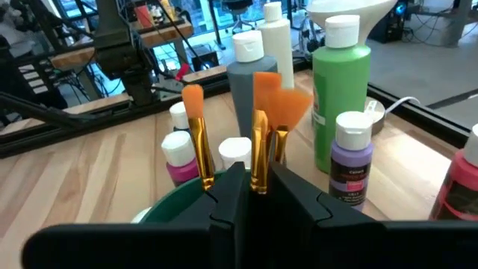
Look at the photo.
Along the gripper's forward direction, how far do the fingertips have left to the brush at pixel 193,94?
about 0.8 inches
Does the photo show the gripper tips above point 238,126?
no
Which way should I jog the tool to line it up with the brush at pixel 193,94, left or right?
left
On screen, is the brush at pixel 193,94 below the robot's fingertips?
no
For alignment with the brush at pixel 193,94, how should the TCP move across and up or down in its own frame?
left: 1.3 inches, up: 1.2 inches
